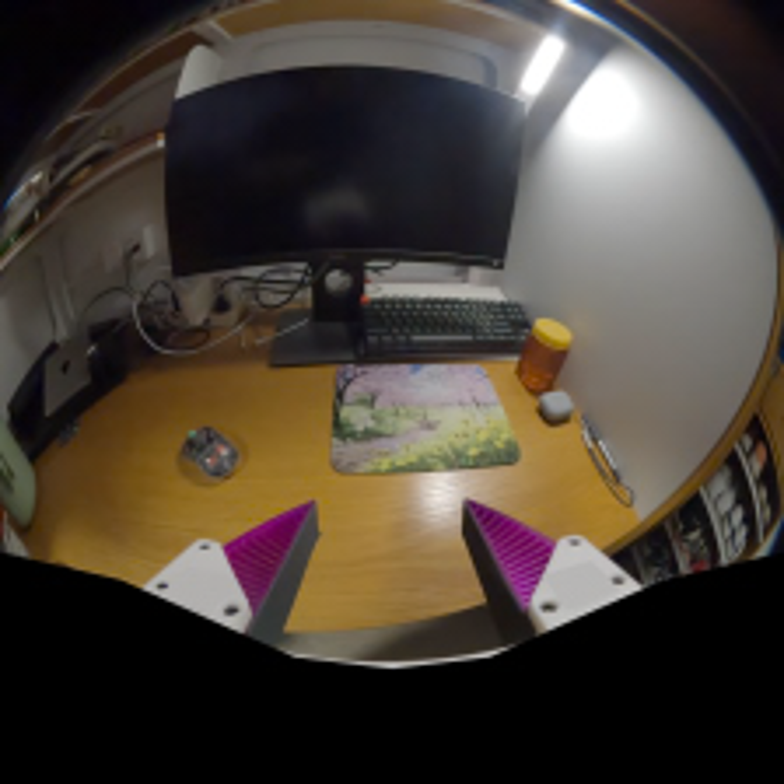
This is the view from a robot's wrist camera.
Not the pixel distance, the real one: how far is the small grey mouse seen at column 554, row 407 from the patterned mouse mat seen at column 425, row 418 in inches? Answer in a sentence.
They're about 8.6 inches apart.
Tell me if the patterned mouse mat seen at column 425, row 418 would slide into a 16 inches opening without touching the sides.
yes
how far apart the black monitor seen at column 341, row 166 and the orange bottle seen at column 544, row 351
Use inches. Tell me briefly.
About 17.0 inches, straight-line.
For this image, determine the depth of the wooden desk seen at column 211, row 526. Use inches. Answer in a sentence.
It's about 11.4 inches away.
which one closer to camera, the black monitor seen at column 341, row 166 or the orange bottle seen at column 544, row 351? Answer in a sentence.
That would be the black monitor.
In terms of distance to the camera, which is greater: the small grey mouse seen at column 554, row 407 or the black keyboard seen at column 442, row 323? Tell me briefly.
the black keyboard
